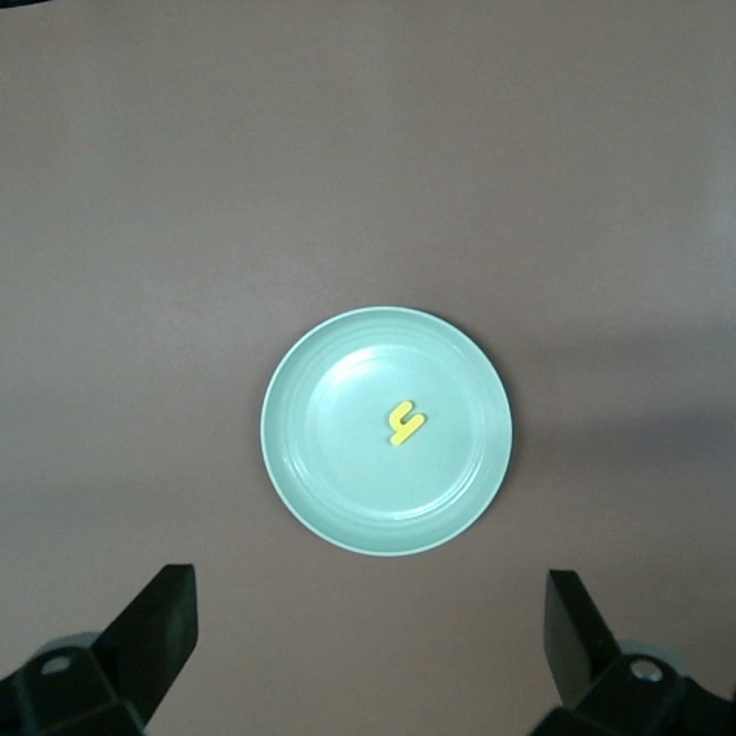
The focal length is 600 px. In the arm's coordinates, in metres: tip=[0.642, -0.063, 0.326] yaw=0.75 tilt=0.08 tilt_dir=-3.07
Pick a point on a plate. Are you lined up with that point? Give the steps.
Plate: pixel (390, 436)
Going straight down, the gripper lands at: (421, 434)
Error right in the picture ≈ -0.025 m
Error up in the picture ≈ -0.001 m
Picture right, in the arm's axes = (cos(yaw), sin(yaw)) = (cos(0.75), sin(0.75)) = (0.732, 0.682)
Picture up, in the arm's axes = (-sin(yaw), cos(yaw)) = (-0.682, 0.732)
Move = error right * picture right + error up * picture up = -0.025 * (0.732, 0.682) + (-0.001) * (-0.682, 0.732) = (-0.018, -0.018) m
New position = tip + move = (0.642, -0.063) + (-0.018, -0.018) = (0.624, -0.081) m
Length of the move = sqrt((-0.018)^2 + (-0.018)^2) = 0.025 m
Lined up (within 0.02 m)? 0.025 >= 0.02, so no
